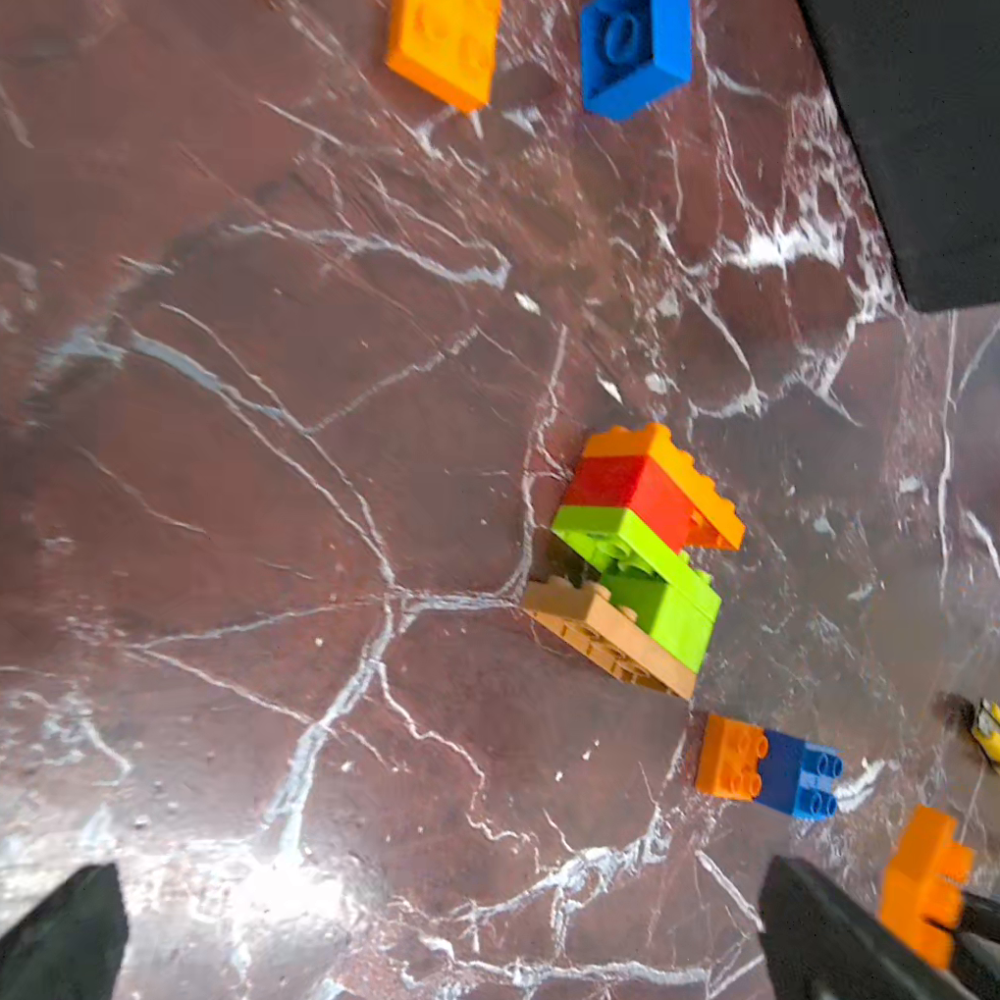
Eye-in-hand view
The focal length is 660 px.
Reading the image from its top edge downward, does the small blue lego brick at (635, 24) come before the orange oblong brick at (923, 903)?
Yes.
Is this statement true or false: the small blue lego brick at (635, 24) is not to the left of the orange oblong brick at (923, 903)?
False.
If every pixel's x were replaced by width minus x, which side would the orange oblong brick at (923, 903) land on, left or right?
Left.
